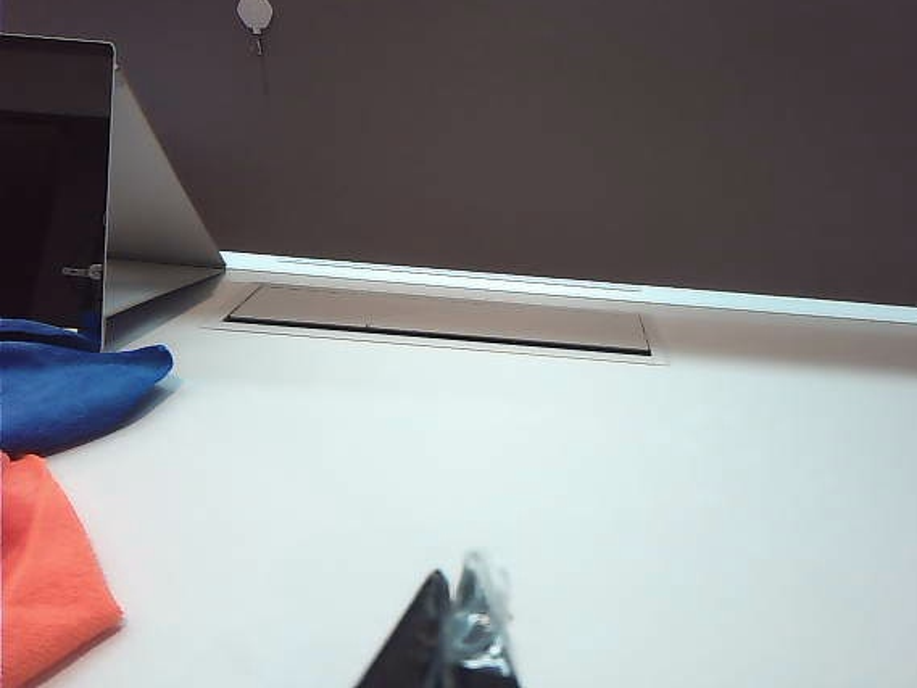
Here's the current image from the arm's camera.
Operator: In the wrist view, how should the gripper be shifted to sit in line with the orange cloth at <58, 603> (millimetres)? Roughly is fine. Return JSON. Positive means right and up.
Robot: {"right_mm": -189, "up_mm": -188}
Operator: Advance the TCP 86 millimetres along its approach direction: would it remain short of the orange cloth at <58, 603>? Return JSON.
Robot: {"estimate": true}
